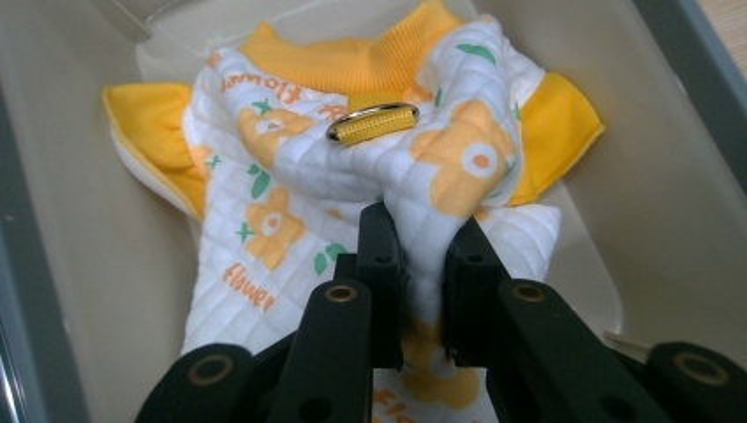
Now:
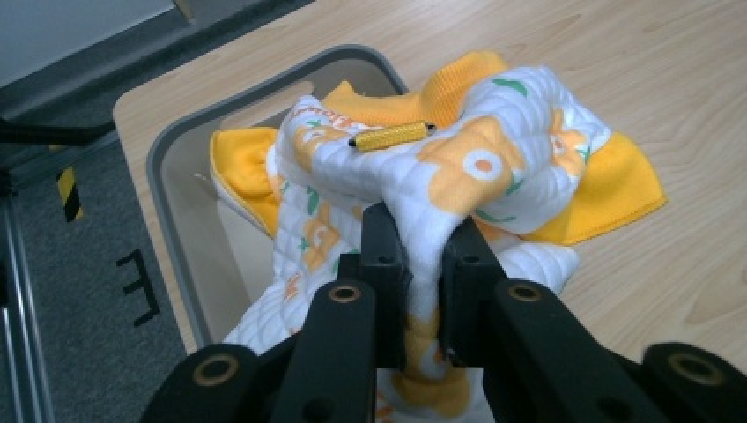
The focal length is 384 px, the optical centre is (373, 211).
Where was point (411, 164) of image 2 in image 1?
moved
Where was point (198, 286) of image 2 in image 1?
[45, 204]
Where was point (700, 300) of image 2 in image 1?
out of view
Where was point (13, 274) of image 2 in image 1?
out of view
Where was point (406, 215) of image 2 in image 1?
moved
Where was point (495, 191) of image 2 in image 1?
moved
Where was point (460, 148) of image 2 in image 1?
moved
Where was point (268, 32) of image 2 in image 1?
out of view
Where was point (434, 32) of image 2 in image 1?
out of view
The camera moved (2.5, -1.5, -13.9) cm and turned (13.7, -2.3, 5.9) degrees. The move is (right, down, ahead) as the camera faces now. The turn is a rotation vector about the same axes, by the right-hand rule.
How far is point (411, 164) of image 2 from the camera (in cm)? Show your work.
In image 1: it moved, so can't triangulate
Estimated depth ≈ 9.3 cm
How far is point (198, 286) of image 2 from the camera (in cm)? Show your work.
In image 1: (45, 204)
Lens distortion: small
With the camera's turn undone = (45, 204) rotated by (-13.7, 2.3, -5.9) degrees = (66, 329)
Disparity in x = 66 - 198 = -132 px
Pixels from centre = 66 - 373 = -307 px
Depth = (focal length × move right - pixels from centre × move ahead) / disparity = (384 × 2.5 - (-307) × (-13.9)) / (-132) = (960 - 4267.3) / (-132) = -3307.3 / (-132) = 25.1 cm
